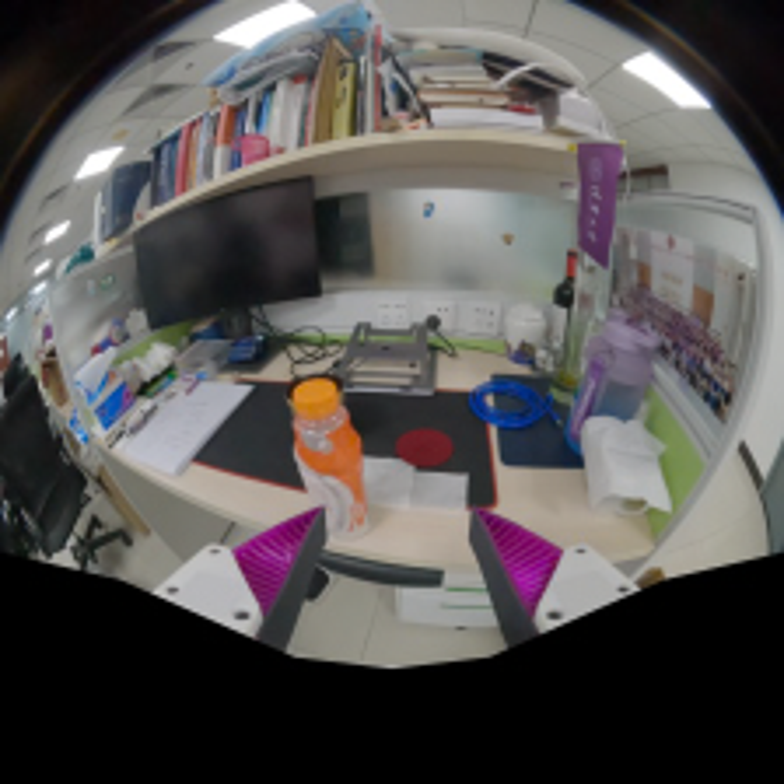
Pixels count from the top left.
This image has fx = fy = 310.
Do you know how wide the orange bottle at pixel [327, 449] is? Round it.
Approximately 0.06m.

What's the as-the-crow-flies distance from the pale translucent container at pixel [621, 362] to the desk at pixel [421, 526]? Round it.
Approximately 0.33m.

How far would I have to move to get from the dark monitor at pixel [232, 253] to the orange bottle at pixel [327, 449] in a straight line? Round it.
Approximately 0.63m.

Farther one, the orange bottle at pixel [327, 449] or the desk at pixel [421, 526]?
The desk.

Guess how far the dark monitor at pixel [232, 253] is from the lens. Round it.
Approximately 0.62m.

